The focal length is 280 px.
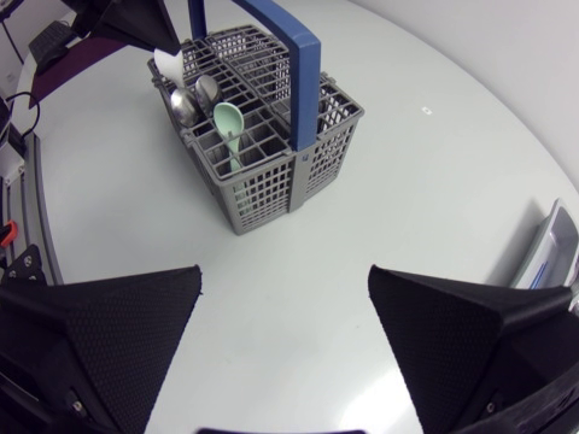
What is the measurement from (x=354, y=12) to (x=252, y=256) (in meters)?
0.695

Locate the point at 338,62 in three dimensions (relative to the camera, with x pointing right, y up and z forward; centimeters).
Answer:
(9.4, 29.3, 45.6)

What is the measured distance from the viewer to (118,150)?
0.348 metres

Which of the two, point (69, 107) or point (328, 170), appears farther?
point (69, 107)

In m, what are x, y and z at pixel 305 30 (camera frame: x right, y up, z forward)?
(0.010, 0.111, 0.137)

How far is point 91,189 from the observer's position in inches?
12.53

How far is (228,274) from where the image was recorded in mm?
285

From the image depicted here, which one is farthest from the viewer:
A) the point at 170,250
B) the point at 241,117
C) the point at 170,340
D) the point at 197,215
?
the point at 197,215

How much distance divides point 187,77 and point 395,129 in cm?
30.5

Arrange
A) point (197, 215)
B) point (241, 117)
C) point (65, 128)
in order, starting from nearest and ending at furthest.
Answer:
point (241, 117) → point (197, 215) → point (65, 128)

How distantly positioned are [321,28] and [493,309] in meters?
0.655

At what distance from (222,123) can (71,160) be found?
0.326m

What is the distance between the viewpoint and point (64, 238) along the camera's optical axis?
0.285 m

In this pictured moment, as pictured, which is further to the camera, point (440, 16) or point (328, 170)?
point (440, 16)

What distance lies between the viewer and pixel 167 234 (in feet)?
0.983

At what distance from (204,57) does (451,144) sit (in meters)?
0.390

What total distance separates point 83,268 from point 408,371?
359 mm

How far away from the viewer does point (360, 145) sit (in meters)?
0.368

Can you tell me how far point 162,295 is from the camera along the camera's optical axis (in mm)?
73

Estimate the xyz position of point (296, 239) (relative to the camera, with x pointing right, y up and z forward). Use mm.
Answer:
(7, -25, 305)

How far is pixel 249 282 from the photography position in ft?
0.928

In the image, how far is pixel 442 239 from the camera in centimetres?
31.3

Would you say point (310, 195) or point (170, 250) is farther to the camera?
point (310, 195)
